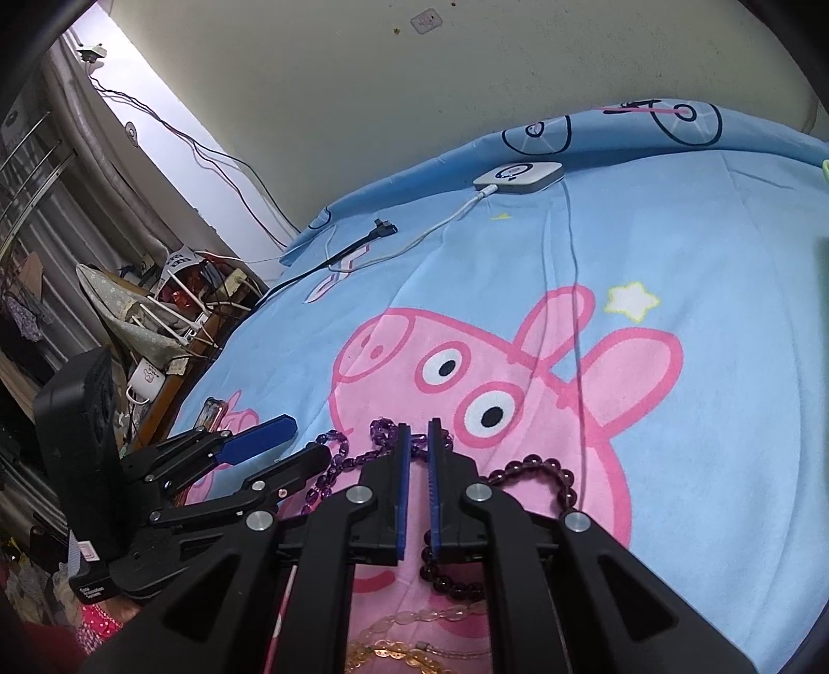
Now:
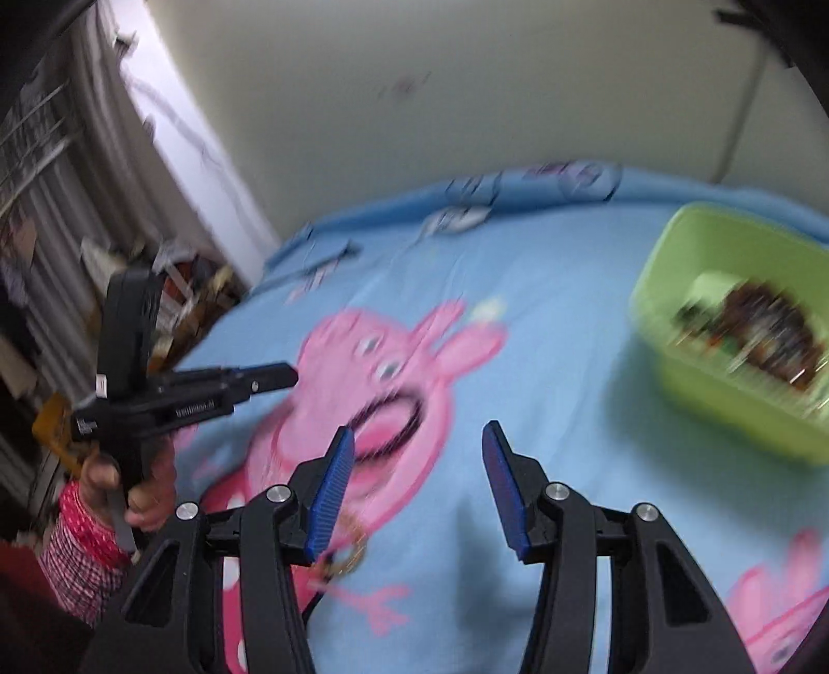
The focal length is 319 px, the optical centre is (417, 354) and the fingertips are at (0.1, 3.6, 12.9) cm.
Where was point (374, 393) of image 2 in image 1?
[479, 455]
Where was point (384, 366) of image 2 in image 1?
[482, 404]
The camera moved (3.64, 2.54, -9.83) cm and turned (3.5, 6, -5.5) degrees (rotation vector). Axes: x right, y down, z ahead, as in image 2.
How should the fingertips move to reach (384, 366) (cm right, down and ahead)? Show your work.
Same point in image 1: (482, 404)
Lens distortion: small
Corrected for the turn = (482, 404) rotated by (-3.5, -6, 5.5) degrees = (442, 428)
Parallax in y = 428 - 366 = 62 px
Pixels from centre = 428 - 354 = 74 px
Depth = (focal length × move down - pixels from centre × move ahead) / parallax = (319 × 2.54 - 74 × (-9.83)) / 62 = (810.26 - (-727.42)) / 62 = 1537.68 / 62 = 24.8 cm
Right of the camera = (x - centre x) × depth / focal length = (384 - 417) × 24.8 / 319 = -2.6 cm
Down from the camera = (y - centre y) × depth / focal length = (366 - 354) × 24.8 / 319 = 0.9 cm
Offset = (right, down, depth) - fingertips = (-2.6, 0.9, 24.8) - (0.1, 3.6, 12.9) = (-2.7, -2.7, 11.9) cm
Is that point where the fingertips would close? no
